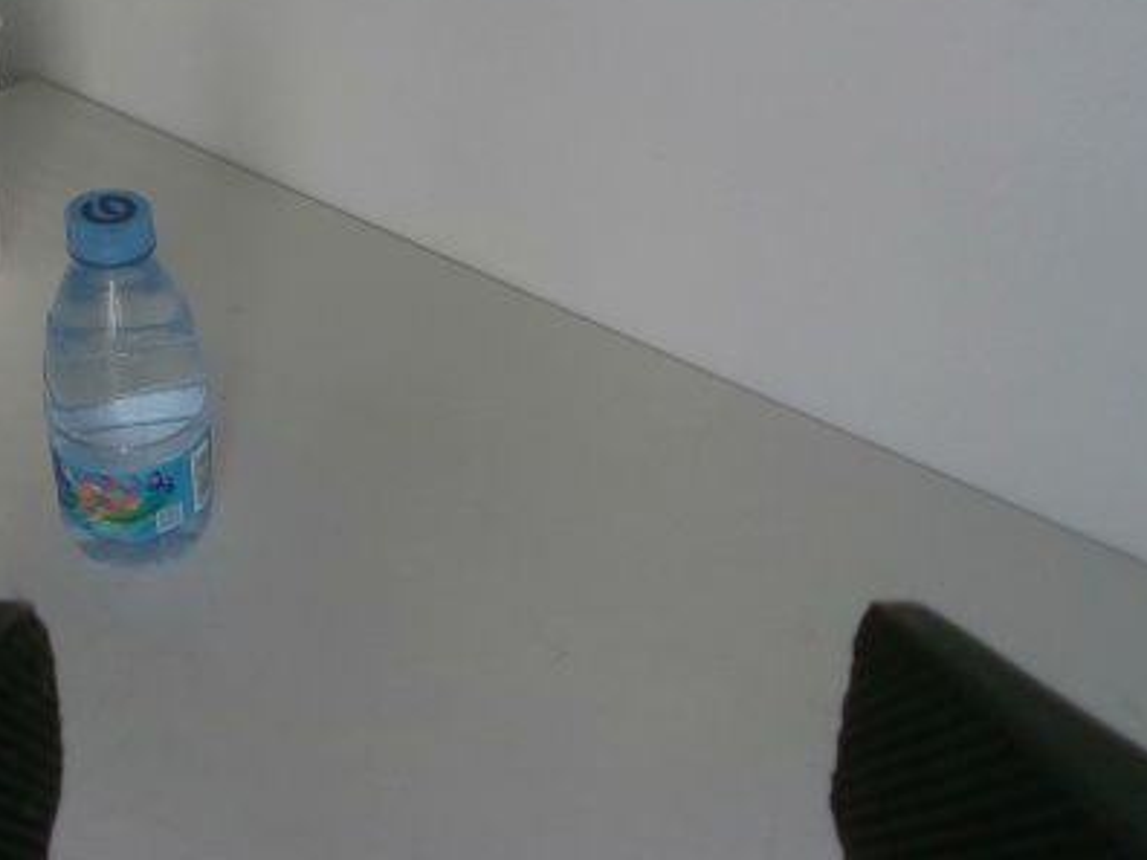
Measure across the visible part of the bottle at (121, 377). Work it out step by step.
Actual span ~ 6.3 cm
Endpoints: (44, 377), (207, 377)
Span in pixels = 207 - 44 = 163 px
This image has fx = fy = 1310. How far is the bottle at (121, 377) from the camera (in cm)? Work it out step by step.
Distance = focal length * actual span / span in pixels = 1310 * 6.3 / 163 = 50.6 cm
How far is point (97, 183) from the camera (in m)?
0.803
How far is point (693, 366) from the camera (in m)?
0.686
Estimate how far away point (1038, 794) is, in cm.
8.7
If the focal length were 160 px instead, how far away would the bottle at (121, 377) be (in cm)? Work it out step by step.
Distance = focal length * actual span / span in pixels = 160 * 6.3 / 163 = 6.2 cm
